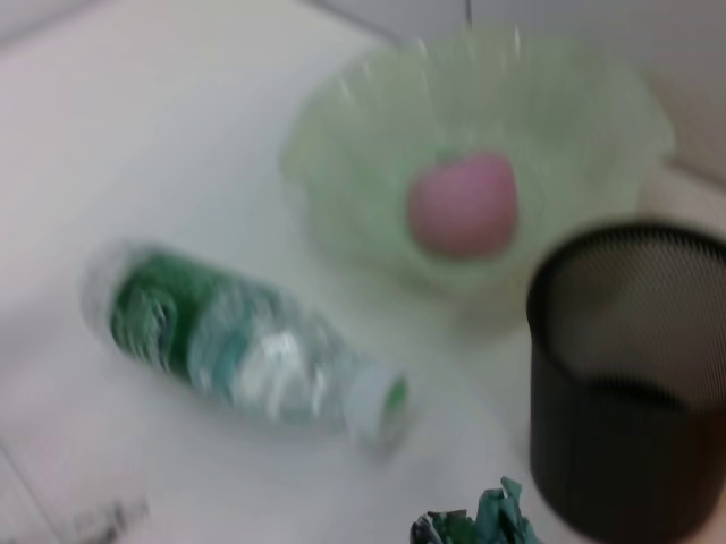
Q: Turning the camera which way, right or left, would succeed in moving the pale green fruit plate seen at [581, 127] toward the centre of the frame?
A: right
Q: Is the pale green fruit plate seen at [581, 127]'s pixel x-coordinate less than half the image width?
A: no
